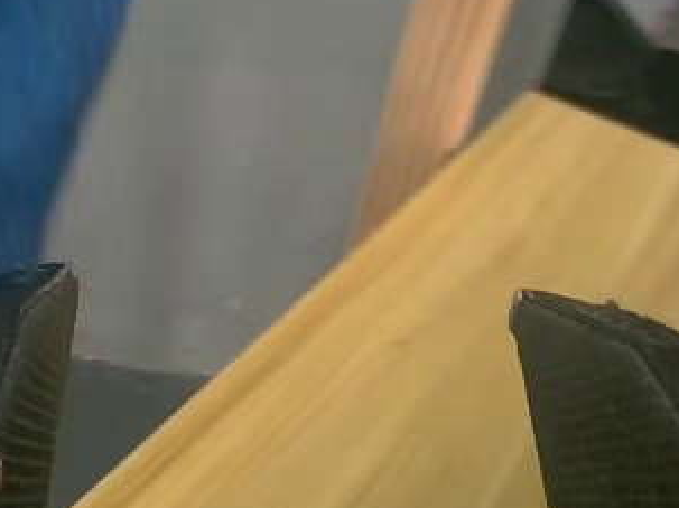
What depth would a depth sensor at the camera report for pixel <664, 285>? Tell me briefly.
Measured from the camera, pixel <664, 285> is 0.386 m away.
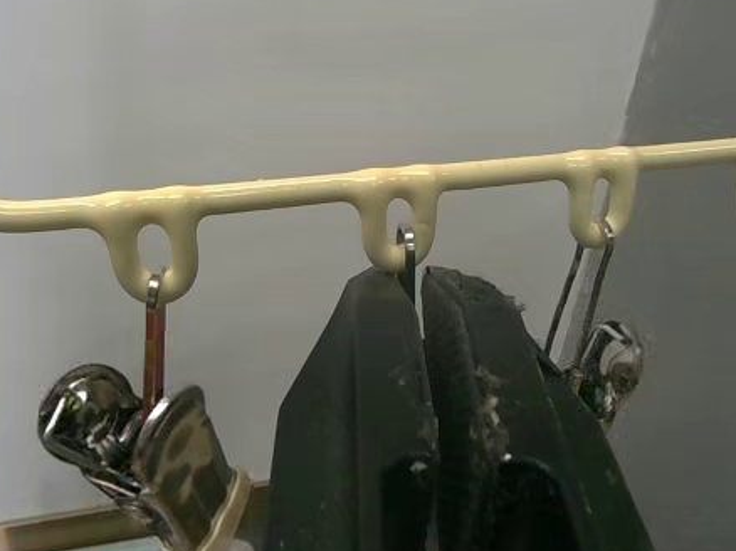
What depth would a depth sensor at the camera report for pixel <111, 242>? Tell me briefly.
Measured from the camera, pixel <111, 242> is 0.103 m away.
